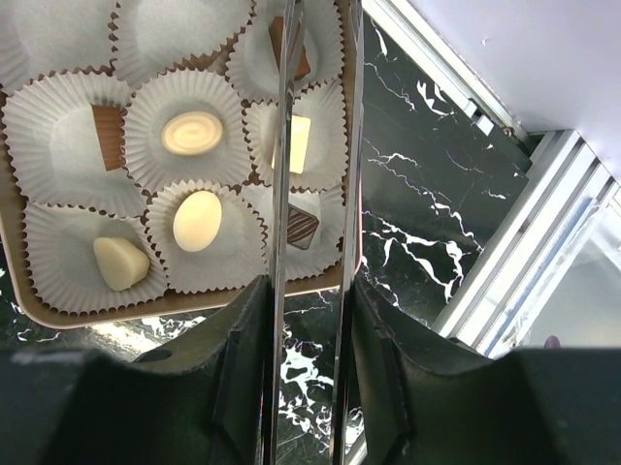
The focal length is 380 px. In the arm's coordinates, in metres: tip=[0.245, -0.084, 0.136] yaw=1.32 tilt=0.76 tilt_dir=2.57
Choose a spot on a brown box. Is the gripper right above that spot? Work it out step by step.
Brown box: at (173, 302)
Where the gripper would land: (268, 243)
Gap right in the image ~ -0.060 m
Gap up in the image ~ -0.031 m
Image right, in the arm's axes = (cos(yaw), sin(yaw)) = (cos(1.32), sin(1.32)) = (0.248, 0.969)
Image up, in the arm's axes = (-sin(yaw), cos(yaw)) = (-0.969, 0.248)
Move = gap right * image right + gap up * image up = -0.060 * (0.248, 0.969) + (-0.031) * (-0.969, 0.248) = (0.015, -0.066) m
Goal = tip + move = (0.245, -0.084) + (0.015, -0.066) = (0.260, -0.150) m
Length of the move = sqrt(0.015**2 + (-0.066)**2) = 0.068 m
Lined up (within 0.02 m)? 0.068 >= 0.02, so no
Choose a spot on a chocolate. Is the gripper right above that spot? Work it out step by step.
Chocolate: at (303, 225)
Where the gripper would land: (268, 243)
Gap right in the image ~ 0.027 m
Gap up in the image ~ 0.009 m
Image right, in the arm's axes = (cos(yaw), sin(yaw)) = (cos(1.32), sin(1.32)) = (0.248, 0.969)
Image up, in the arm's axes = (-sin(yaw), cos(yaw)) = (-0.969, 0.248)
Move = gap right * image right + gap up * image up = 0.027 * (0.248, 0.969) + 0.009 * (-0.969, 0.248) = (-0.002, 0.028) m
Goal = tip + move = (0.245, -0.084) + (-0.002, 0.028) = (0.243, -0.056) m
Length of the move = sqrt((-0.002)**2 + 0.028**2) = 0.028 m
Lined up (within 0.02 m)? 0.028 >= 0.02, so no
